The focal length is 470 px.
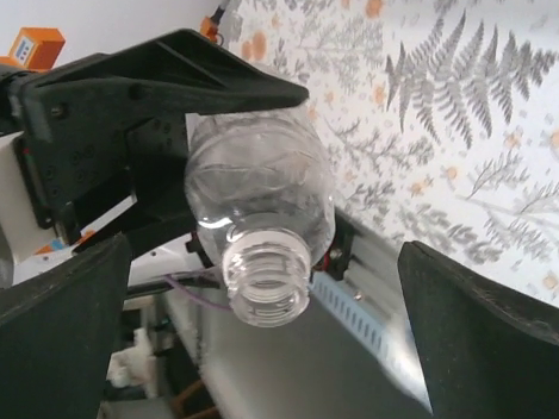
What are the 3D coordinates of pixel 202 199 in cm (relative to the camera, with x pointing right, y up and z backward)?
(-3.2, 0.4, -19.1)

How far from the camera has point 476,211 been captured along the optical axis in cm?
36.3

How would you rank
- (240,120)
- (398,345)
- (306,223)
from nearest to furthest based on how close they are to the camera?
(306,223), (240,120), (398,345)

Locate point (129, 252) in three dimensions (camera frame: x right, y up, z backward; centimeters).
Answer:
(-4.8, -1.4, -14.9)

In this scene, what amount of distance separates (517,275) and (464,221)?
56 mm

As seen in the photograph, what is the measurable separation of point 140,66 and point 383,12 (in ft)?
0.913

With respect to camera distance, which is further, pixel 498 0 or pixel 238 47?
pixel 238 47

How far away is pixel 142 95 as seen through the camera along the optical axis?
0.660ft

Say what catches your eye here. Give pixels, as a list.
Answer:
- plain clear bottle [261, 219]

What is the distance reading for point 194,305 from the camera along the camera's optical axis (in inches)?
41.43

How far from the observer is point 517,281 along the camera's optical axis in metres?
0.342

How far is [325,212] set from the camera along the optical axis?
0.616 ft

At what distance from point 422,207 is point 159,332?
1.113m

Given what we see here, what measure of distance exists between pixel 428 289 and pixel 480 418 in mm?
35

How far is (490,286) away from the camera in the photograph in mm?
104

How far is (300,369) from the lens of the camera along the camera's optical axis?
656 millimetres

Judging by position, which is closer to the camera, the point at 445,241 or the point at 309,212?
the point at 309,212

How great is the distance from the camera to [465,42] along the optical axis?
0.348 m
